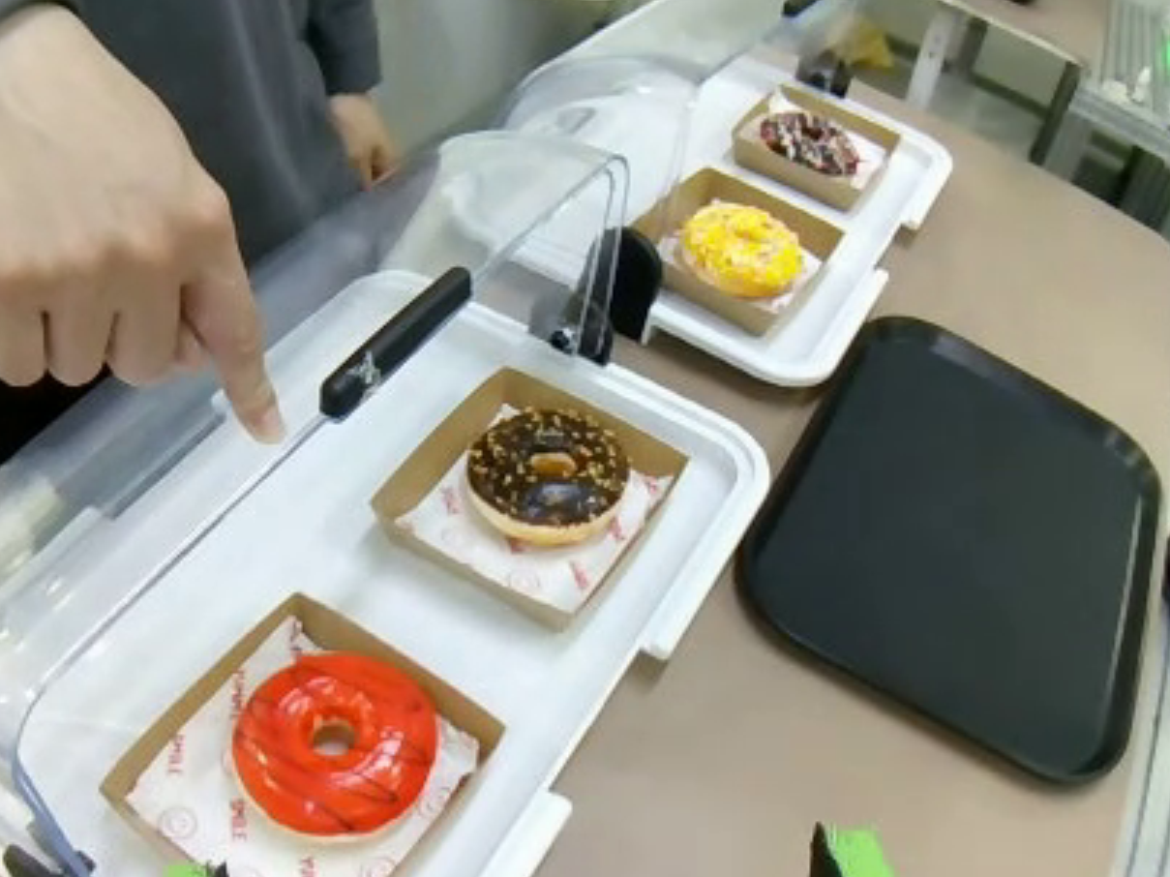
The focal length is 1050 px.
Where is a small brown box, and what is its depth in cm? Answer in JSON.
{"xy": [648, 454], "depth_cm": 61.7}
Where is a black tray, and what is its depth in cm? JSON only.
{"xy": [950, 541], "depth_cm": 62.5}
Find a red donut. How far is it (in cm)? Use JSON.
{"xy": [338, 736], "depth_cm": 49.3}
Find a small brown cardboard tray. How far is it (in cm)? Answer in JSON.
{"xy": [828, 190], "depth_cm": 83.2}
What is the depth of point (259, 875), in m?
0.461
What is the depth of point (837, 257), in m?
0.793
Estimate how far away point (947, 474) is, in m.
0.662
